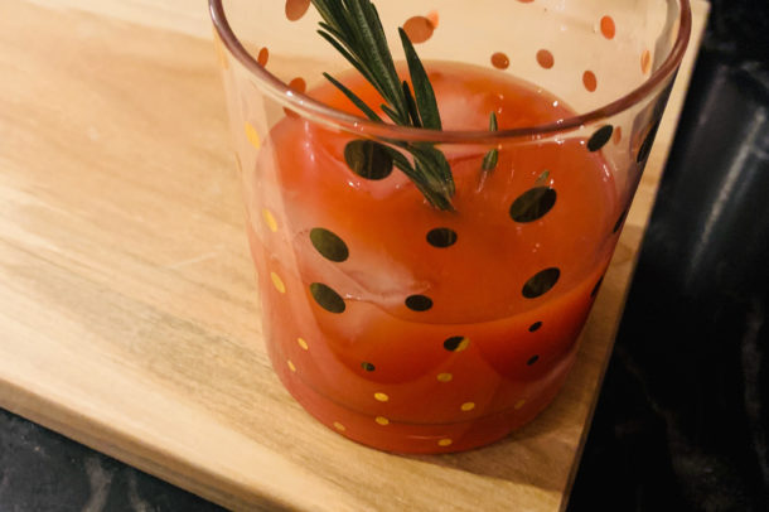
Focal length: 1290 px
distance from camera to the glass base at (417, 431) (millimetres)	281
